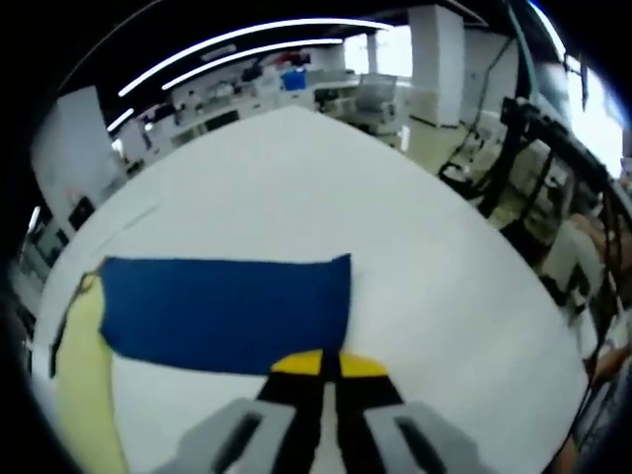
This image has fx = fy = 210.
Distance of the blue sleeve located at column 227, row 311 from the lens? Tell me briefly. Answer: Roughly 0.140 m.
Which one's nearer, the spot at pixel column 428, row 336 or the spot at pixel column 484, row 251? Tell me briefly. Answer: Should be the spot at pixel column 428, row 336.
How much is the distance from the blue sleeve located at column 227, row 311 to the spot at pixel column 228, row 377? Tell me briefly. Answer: 0.050 m or so.
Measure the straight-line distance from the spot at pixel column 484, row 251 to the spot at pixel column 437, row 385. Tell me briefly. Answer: I get 0.123 m.
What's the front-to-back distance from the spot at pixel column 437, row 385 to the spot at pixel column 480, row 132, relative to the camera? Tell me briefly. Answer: I'd say 1.456 m.
